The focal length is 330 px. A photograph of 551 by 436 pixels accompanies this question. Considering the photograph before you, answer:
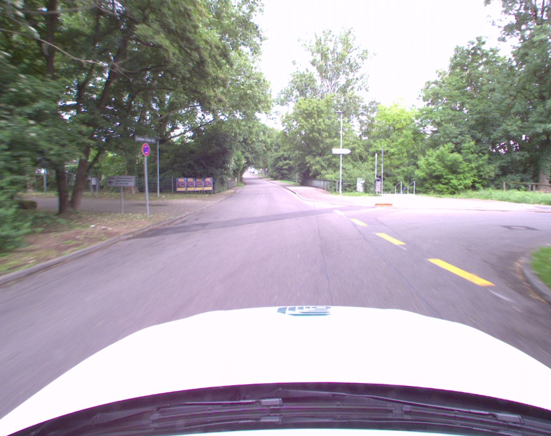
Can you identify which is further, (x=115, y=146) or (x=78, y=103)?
(x=115, y=146)

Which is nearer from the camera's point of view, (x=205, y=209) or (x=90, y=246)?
(x=90, y=246)

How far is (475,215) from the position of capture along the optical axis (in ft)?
40.2

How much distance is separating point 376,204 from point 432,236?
8451 millimetres

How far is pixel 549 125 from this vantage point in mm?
22594

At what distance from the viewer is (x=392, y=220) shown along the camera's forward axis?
11.3 metres

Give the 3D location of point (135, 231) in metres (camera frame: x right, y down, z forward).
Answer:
(-3.88, 0.33, 9.74)

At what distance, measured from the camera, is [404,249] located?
6836 mm

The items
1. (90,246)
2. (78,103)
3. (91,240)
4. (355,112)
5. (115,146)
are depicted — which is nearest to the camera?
(90,246)

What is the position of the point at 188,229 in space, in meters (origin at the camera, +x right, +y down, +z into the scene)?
(-2.53, 0.30, 10.15)

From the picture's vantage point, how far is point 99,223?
35.0 ft

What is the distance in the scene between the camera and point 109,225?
1032 cm

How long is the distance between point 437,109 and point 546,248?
28942 millimetres

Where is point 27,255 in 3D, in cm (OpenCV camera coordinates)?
(-468, 66, 681)

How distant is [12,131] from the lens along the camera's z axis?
300 inches

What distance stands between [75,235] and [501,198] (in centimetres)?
2081

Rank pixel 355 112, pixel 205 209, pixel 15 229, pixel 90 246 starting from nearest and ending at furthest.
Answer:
1. pixel 15 229
2. pixel 90 246
3. pixel 205 209
4. pixel 355 112

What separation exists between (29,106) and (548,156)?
32.7 m

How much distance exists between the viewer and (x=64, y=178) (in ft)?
39.0

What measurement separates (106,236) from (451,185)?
24.9m

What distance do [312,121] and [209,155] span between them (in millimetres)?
13148

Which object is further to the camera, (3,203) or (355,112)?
(355,112)

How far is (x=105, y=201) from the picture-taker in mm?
20421
